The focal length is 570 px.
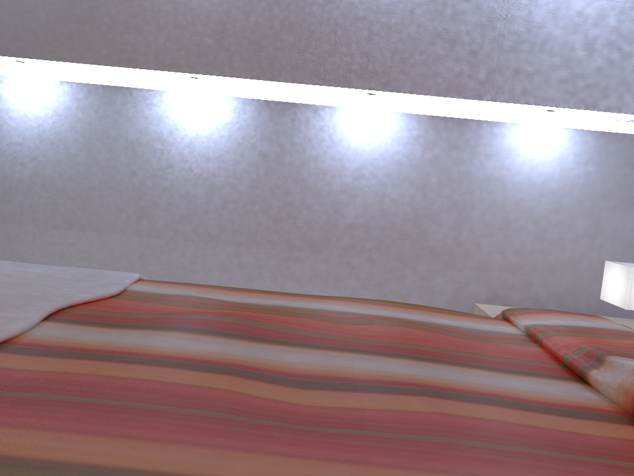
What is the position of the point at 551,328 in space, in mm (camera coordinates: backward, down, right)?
(-1606, 258, 665)

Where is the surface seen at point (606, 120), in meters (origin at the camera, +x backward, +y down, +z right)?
(-3.09, -0.64, 1.58)

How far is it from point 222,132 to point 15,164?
1197 mm

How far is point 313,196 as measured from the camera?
3.18m

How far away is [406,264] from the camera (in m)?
3.19

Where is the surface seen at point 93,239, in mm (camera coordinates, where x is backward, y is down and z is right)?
(-3245, 7, -1274)

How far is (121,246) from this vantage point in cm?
324

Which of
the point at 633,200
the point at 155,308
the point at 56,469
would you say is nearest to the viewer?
the point at 56,469

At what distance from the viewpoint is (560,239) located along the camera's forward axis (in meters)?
3.15

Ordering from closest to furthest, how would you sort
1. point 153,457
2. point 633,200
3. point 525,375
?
point 153,457 < point 525,375 < point 633,200

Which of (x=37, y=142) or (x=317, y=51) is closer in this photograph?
(x=317, y=51)

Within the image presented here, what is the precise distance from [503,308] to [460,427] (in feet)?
7.12

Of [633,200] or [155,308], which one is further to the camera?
[633,200]

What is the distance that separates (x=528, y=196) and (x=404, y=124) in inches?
31.4

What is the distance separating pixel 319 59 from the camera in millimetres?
2900

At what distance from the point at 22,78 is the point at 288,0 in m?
1.57

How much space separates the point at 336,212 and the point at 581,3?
1.63 m

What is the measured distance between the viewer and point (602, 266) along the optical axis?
3.15 meters

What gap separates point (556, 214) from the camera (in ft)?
10.3

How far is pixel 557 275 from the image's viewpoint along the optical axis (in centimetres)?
316

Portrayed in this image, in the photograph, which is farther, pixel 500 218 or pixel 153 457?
pixel 500 218

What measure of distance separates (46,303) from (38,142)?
7.16 feet

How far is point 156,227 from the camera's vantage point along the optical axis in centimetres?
323
